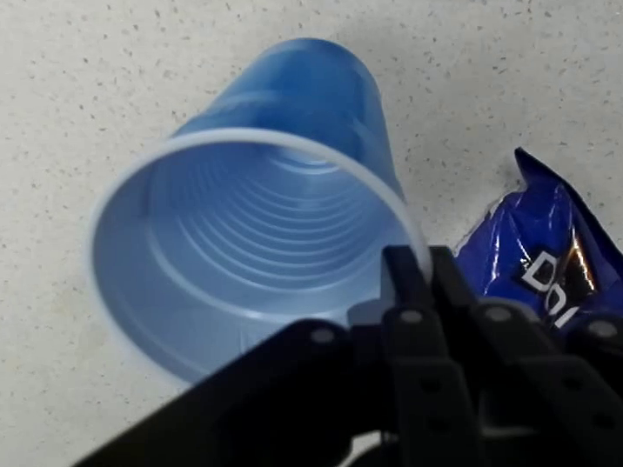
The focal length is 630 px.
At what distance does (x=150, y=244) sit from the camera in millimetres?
196

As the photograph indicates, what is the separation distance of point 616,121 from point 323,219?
0.600 ft

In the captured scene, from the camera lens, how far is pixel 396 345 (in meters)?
0.113

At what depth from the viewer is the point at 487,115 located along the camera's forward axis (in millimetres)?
330

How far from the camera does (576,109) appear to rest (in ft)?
1.066

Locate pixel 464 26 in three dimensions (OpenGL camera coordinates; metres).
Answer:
(0.074, 0.101, -0.309)

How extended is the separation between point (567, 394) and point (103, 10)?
0.299 metres

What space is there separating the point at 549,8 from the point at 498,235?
0.113m

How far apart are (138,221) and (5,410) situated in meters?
0.355

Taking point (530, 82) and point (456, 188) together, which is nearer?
point (530, 82)

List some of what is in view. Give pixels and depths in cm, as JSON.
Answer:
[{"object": "blue packet", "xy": [559, 263], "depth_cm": 31.4}]

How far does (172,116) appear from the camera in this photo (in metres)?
0.344

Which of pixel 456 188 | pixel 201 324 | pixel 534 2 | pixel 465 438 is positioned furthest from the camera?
pixel 456 188

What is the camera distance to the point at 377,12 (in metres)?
0.309

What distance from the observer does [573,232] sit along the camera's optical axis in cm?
30.9

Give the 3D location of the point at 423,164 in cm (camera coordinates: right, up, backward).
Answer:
(6.1, 3.8, -34.7)

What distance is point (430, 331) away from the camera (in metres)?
0.118

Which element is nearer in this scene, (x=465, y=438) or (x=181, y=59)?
(x=465, y=438)
